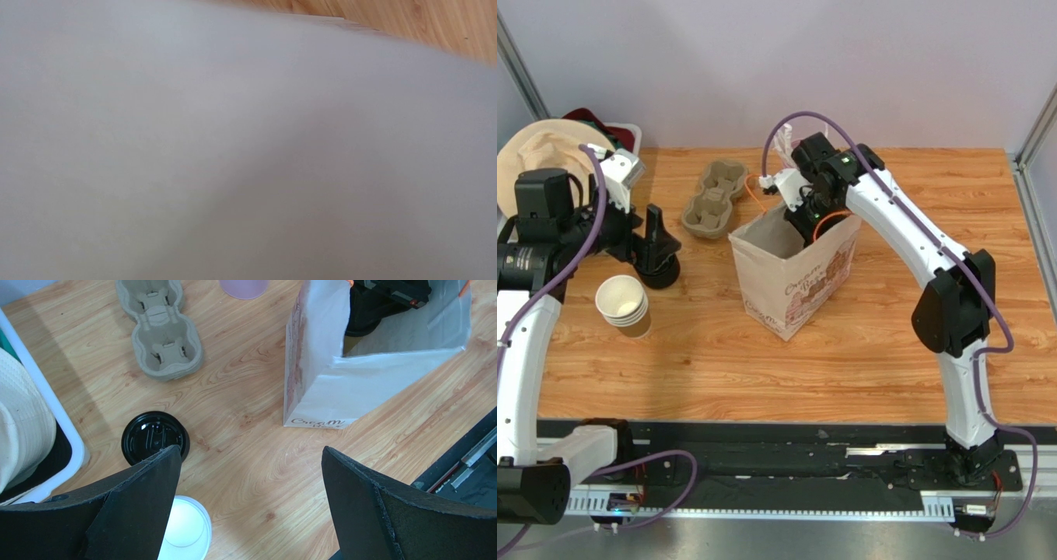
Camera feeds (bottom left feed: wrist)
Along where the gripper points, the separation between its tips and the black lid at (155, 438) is 13.3 cm.
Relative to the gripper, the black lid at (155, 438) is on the left.
